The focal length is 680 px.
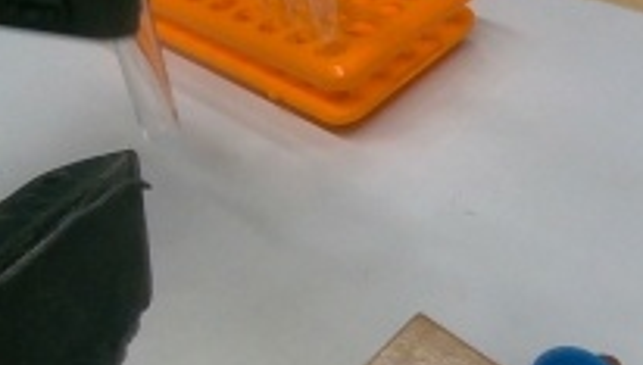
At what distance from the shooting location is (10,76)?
47.4cm

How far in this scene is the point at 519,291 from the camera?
0.28 meters

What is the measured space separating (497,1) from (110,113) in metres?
0.26

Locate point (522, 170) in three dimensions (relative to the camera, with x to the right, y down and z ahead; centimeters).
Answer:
(10.0, -0.6, 32.6)

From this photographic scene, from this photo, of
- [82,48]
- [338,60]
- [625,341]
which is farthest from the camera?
[82,48]

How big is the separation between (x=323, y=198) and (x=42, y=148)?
0.18 m

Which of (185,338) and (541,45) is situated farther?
(541,45)

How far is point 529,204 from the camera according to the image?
310mm

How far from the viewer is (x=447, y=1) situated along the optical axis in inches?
14.49

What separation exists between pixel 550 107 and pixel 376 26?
10.5cm

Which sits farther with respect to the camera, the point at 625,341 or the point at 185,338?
the point at 185,338

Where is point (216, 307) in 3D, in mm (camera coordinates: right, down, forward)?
(-43, 53, 302)

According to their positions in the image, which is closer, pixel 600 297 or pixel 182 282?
pixel 600 297

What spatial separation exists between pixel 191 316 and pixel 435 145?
0.479ft

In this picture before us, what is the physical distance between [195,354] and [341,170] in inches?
4.55

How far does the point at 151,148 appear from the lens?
39.1cm

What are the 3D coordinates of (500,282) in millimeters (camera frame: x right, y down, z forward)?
(76, 42, 282)

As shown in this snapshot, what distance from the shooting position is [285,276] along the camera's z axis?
308 millimetres

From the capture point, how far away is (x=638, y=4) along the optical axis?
0.45 metres

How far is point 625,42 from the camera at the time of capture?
0.39 metres

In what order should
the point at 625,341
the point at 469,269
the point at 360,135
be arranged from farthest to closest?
the point at 360,135, the point at 469,269, the point at 625,341

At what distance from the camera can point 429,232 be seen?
1.015ft

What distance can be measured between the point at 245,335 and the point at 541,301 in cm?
12.2
